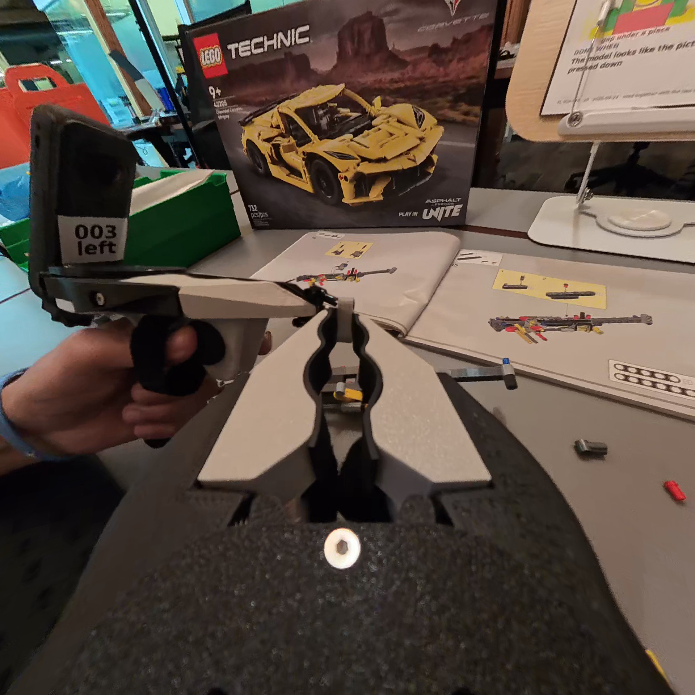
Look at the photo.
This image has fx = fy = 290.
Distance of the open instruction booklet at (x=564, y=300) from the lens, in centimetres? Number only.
29.9
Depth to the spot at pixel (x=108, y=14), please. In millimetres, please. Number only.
4096
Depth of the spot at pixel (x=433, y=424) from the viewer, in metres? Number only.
0.078
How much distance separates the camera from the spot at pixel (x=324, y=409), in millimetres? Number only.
252
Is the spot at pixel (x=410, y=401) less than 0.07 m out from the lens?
No.
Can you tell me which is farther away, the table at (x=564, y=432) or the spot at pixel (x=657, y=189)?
spot at pixel (x=657, y=189)
